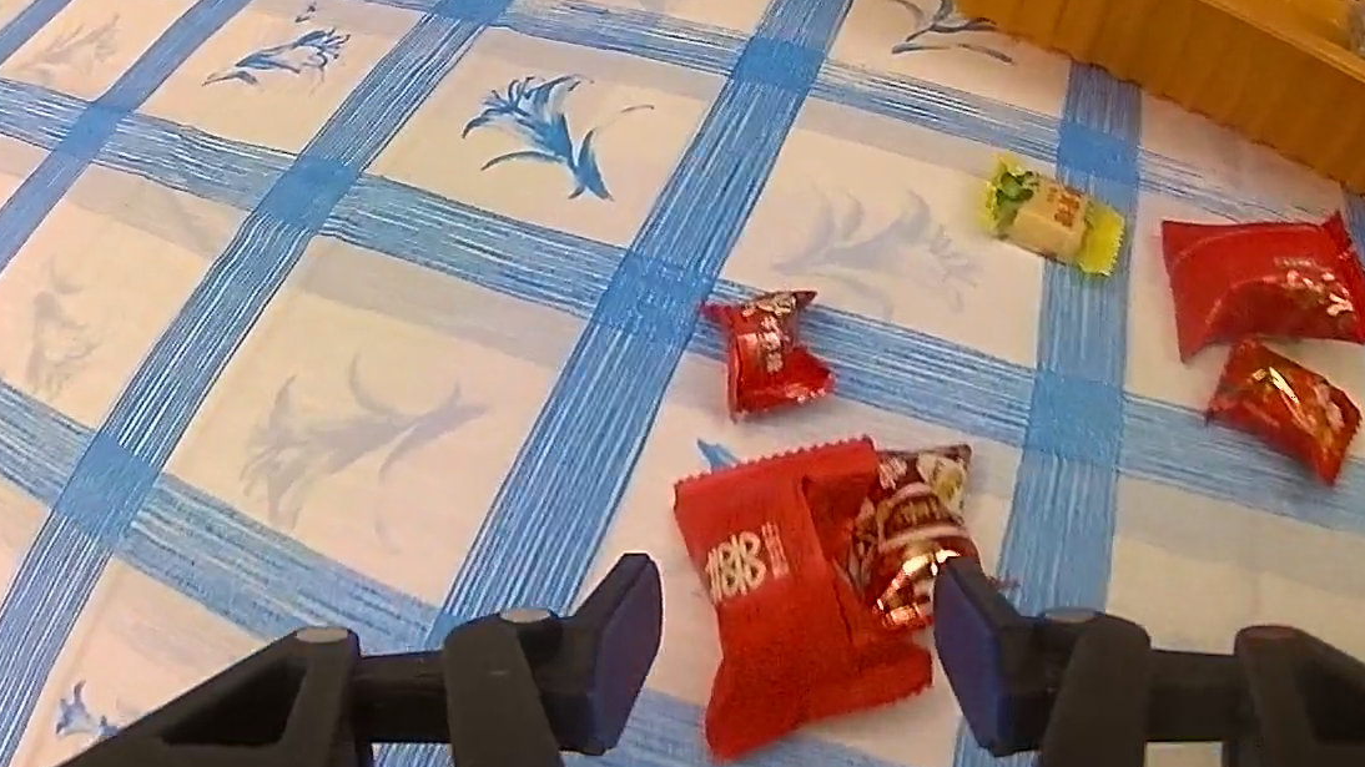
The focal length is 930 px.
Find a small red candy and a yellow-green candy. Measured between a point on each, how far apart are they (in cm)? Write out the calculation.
Small red candy: pixel (767, 352), depth ~ 22.4 cm
Yellow-green candy: pixel (1052, 215), depth ~ 27.0 cm
Offset across the image ~ 9.2 cm
Depth offset = 27.0 - 22.4 = 4.6 cm
Straight-line distance = sqrt(offset across the image**2 + depth offset**2) = sqrt(9.2**2 + 4.6**2) = 10.3 cm
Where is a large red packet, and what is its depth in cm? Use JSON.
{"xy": [784, 601], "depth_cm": 18.0}
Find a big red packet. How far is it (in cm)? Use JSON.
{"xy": [1264, 296], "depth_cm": 24.5}
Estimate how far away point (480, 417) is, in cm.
22.4
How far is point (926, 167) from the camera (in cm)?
29.4
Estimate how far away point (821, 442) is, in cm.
23.1
